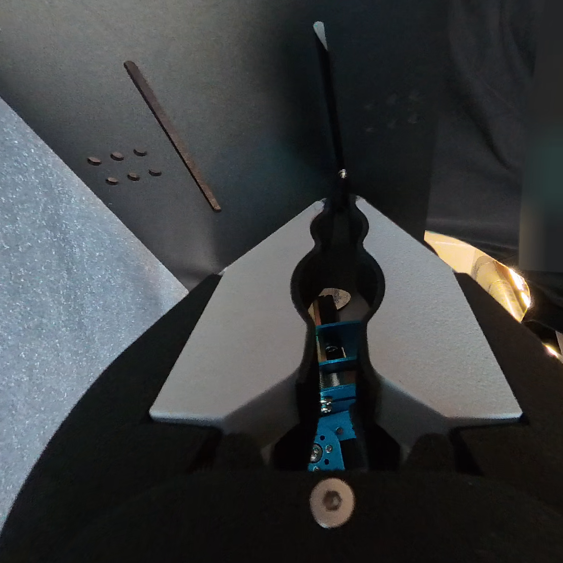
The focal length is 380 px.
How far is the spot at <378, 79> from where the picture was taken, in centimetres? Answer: 11.5 centimetres.
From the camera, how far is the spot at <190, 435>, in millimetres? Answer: 69 millimetres.
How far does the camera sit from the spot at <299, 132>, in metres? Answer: 0.133 metres.
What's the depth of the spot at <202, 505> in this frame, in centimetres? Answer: 5.7 centimetres.
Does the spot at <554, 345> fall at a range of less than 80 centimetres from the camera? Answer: Yep.
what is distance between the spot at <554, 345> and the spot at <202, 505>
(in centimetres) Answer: 43.4 centimetres.
